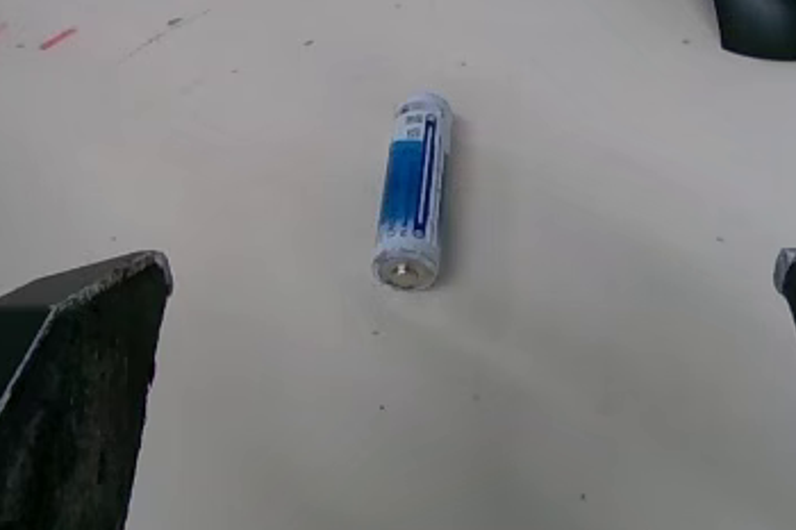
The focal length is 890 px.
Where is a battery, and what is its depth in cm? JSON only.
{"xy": [415, 189], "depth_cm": 18.8}
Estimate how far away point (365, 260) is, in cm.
19.1
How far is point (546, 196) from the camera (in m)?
0.20
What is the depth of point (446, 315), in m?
0.18
